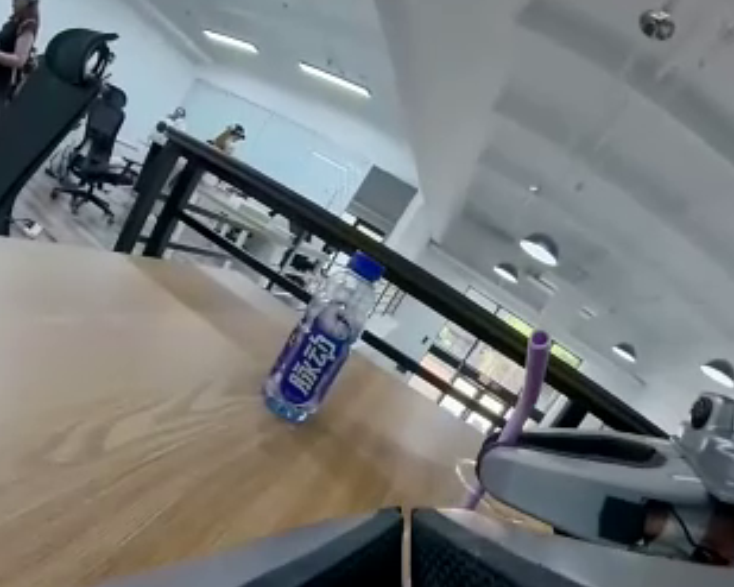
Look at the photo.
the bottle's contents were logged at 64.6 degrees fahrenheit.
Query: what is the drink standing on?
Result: it's standing on a light wooden tabletop.
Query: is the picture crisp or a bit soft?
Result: it's a bit soft, with the background details looking blurry.
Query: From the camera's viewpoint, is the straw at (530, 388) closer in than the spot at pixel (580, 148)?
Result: Yes.
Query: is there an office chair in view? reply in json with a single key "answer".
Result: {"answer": "yes"}
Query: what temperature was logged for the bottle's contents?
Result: the bottle's contents were logged at 64.6 degrees fahrenheit.
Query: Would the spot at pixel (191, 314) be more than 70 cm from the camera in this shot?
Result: No.
